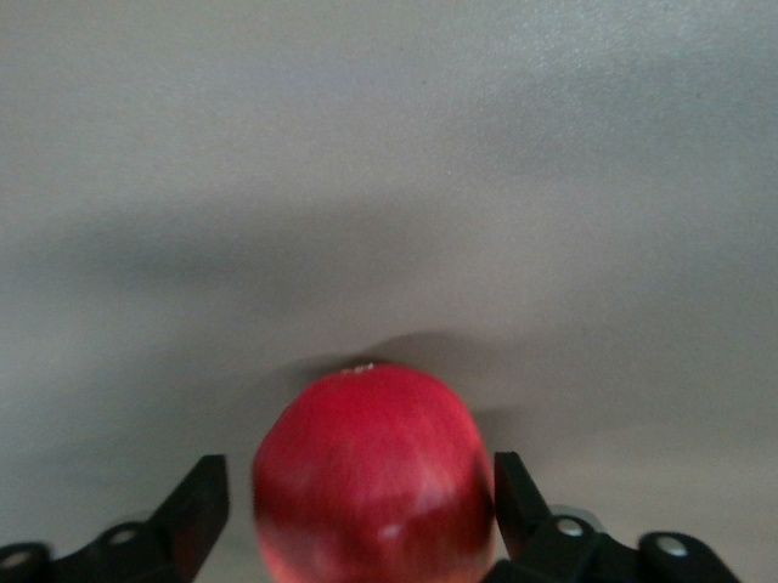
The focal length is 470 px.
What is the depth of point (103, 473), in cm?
19.9
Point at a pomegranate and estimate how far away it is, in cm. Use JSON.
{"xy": [371, 474], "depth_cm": 12.5}
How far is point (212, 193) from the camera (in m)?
0.161
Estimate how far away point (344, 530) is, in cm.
12.0
